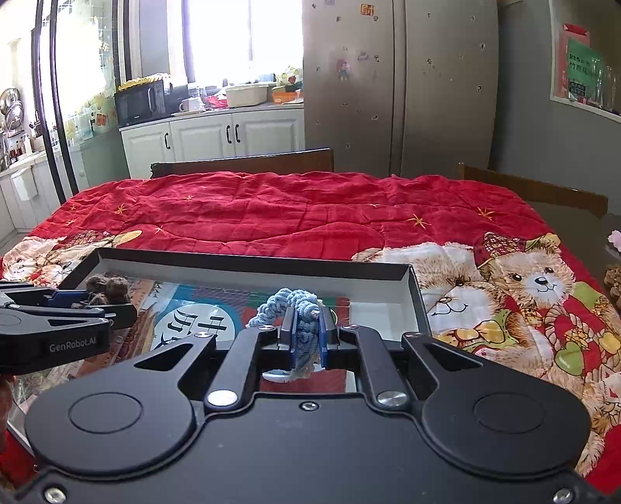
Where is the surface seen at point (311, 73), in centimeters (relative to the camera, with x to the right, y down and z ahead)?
(1.4, -72.6, 107.6)

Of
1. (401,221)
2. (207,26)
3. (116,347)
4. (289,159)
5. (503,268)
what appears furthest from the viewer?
(207,26)

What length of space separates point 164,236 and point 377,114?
1.08 metres

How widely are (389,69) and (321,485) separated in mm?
1305

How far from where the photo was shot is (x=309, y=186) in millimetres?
447

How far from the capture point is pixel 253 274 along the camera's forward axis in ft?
0.78

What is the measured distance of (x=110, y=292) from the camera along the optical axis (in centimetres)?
18.4

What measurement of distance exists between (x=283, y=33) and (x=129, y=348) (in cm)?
211.6

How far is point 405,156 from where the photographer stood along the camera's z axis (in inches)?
47.99

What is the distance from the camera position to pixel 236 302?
0.23 m

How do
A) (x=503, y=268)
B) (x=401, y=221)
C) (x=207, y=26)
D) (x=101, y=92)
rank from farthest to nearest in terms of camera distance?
1. (x=207, y=26)
2. (x=101, y=92)
3. (x=401, y=221)
4. (x=503, y=268)

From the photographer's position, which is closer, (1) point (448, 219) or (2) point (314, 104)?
(1) point (448, 219)

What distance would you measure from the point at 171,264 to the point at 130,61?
2.37 metres

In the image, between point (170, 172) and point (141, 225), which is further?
point (170, 172)

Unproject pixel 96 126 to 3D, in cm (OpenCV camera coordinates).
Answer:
(-151.1, -84.1, 152.1)

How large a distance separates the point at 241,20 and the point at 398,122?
1.46 metres

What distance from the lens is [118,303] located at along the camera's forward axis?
18.8cm

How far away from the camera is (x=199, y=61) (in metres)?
1.77

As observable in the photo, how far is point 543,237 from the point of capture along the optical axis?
0.29 meters

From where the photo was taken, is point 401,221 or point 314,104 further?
point 314,104

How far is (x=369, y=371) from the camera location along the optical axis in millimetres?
66

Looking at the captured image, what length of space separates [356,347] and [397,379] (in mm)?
28

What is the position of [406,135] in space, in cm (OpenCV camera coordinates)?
(43.7, -48.4, 116.9)
